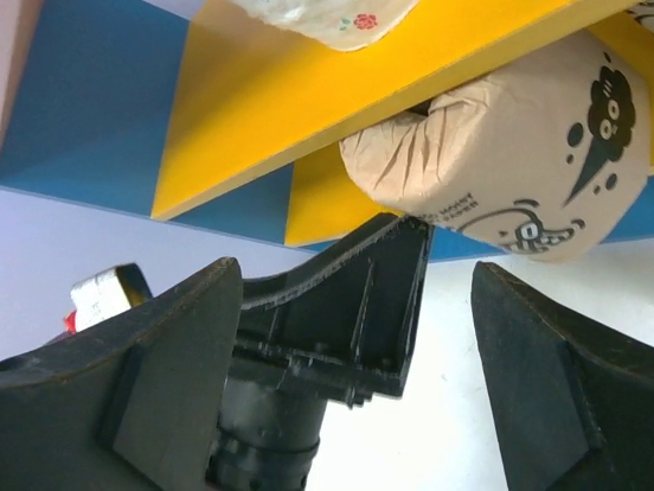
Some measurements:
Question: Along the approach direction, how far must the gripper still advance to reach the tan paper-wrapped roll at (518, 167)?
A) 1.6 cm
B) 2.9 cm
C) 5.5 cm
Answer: C

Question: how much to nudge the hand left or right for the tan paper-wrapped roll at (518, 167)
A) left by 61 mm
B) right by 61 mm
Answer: B

